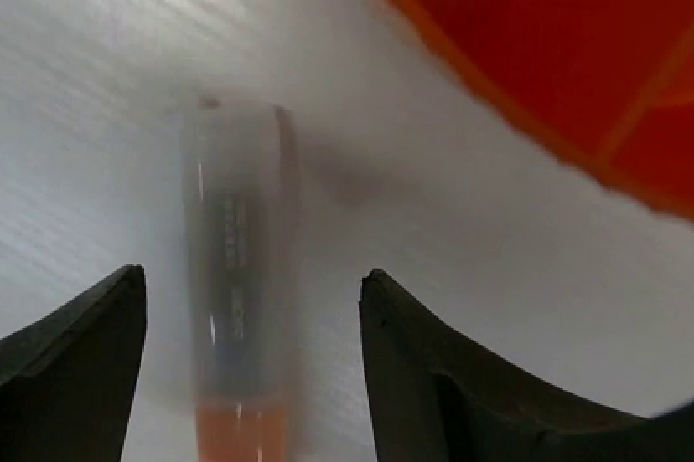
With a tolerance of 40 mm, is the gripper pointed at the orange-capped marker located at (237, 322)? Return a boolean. True
